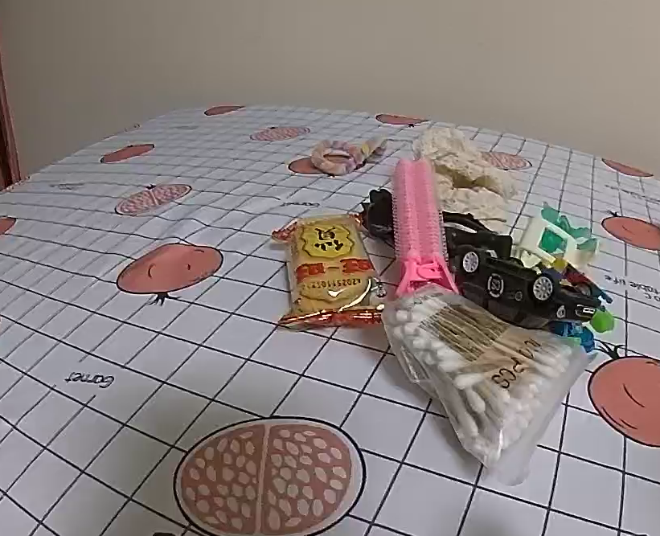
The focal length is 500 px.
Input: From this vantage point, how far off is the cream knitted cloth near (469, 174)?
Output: 345 mm.
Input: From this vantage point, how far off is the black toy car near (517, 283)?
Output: 206 mm.
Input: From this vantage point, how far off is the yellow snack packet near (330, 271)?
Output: 248 mm.
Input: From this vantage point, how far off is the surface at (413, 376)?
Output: 189 mm.
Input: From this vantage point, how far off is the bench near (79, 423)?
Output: 199 mm.
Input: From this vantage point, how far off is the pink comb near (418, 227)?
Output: 265 mm.
